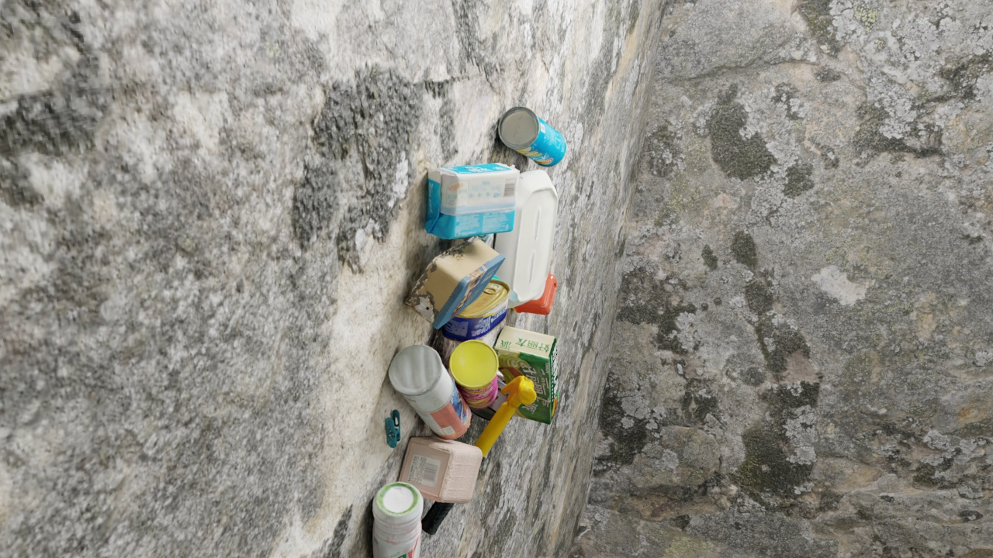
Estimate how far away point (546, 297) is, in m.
1.395
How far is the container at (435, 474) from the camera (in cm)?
107.5
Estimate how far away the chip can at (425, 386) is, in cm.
101.0
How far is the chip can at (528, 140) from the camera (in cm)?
123.0
